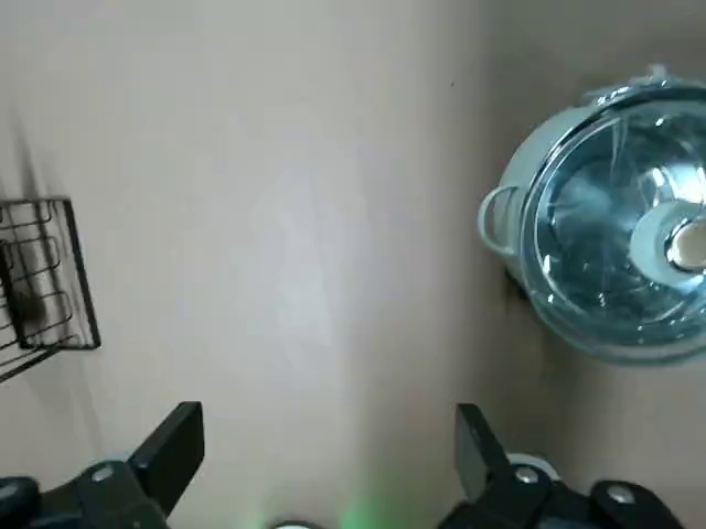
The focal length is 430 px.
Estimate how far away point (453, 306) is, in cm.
56.7
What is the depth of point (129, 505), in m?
0.080
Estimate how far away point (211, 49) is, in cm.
52.7
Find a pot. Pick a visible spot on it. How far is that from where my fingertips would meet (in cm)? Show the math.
Where the fingertips would meet: pixel (332, 409), depth ~ 15.6 cm
Pot: pixel (613, 270), depth ~ 47.2 cm
Forward = object depth - fingertip depth = 47.2 - 15.6 = 31.6 cm
Right of the fingertips ~ 29.6 cm
Down from the fingertips ~ -5.1 cm
Total distance = sqrt(forward**2 + right**2 + down**2) = sqrt(31.6**2 + 29.6**2 + (-5.1)**2) = 43.6 cm
